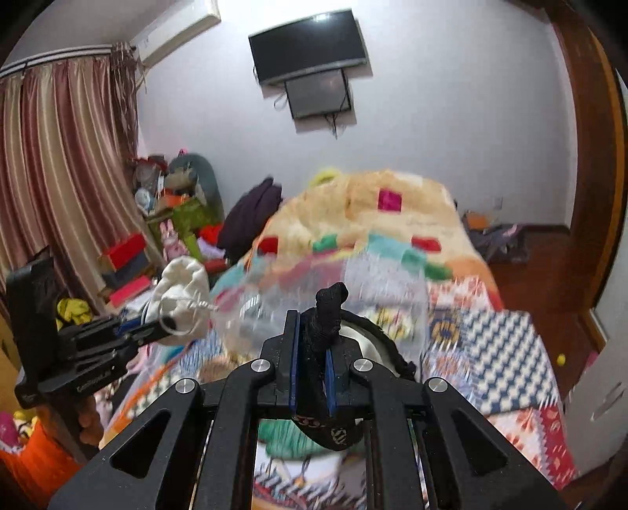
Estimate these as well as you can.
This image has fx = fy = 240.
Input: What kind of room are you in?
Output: A cluttered bedroom.
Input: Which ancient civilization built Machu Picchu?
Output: The Inca.
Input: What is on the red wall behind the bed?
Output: The wall is white, not red; a black screen is mounted on it.
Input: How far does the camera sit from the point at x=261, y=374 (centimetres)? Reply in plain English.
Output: I'd estimate 7.2 cm.
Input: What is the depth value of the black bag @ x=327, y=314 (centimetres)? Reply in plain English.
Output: It's about 9.6 cm away.
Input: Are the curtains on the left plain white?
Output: No, they're striped.
